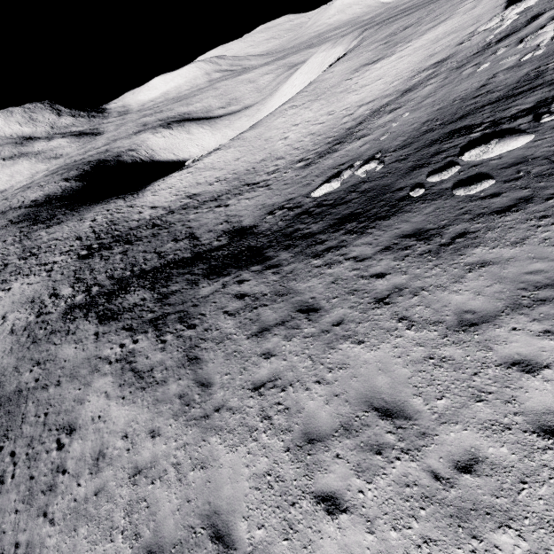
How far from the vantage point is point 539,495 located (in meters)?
3.86

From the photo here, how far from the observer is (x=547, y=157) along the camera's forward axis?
868 cm

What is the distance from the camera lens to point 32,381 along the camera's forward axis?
15413mm

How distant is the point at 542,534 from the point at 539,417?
1518 mm

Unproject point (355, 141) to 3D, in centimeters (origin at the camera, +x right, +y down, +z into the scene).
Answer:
(652, -1122, 2346)

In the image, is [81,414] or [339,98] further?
[339,98]

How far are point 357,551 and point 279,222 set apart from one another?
50.4 feet

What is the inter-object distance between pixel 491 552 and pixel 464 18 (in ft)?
145

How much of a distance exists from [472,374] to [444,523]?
2.43 meters

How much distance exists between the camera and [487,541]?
3828mm

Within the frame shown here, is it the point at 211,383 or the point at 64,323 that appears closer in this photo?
the point at 211,383

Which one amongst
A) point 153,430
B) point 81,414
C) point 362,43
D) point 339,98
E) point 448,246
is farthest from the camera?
point 362,43

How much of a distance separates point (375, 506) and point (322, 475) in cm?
106

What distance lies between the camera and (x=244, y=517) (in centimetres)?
568

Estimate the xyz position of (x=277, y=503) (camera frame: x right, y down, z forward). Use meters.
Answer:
(0.02, 4.40, 5.52)

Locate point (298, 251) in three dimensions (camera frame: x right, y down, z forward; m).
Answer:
(0.97, -1.18, 12.93)

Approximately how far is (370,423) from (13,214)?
86.4 meters

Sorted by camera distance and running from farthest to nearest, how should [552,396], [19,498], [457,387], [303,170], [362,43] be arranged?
[362,43]
[303,170]
[19,498]
[457,387]
[552,396]

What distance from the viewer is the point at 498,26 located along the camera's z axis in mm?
22862

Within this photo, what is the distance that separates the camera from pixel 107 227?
125ft

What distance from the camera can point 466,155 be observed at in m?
11.1

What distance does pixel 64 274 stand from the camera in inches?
1158

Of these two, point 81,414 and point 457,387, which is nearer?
point 457,387
